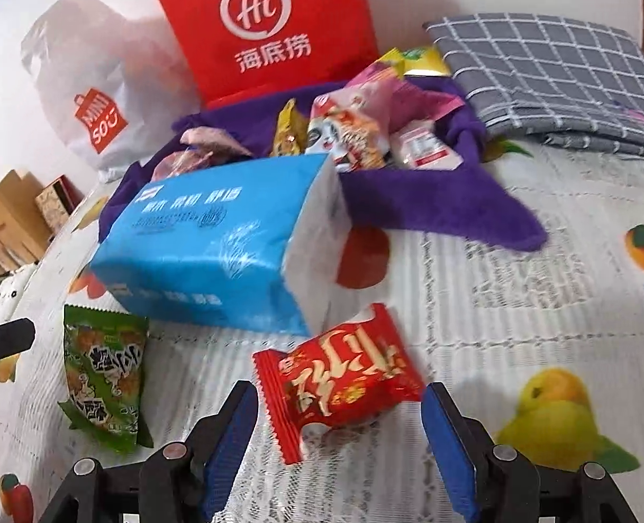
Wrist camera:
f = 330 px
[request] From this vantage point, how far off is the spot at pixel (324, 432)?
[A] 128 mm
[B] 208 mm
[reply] [A] 128 mm
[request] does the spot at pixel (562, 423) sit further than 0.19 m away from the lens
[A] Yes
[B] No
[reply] [B] No
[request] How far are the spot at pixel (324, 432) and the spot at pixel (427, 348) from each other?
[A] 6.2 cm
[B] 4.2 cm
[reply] [A] 6.2 cm
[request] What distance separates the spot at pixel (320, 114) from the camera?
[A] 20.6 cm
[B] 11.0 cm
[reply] [A] 20.6 cm
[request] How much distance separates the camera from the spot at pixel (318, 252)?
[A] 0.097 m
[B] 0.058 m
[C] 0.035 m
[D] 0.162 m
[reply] [D] 0.162 m
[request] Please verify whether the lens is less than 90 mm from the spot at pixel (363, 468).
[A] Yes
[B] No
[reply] [B] No
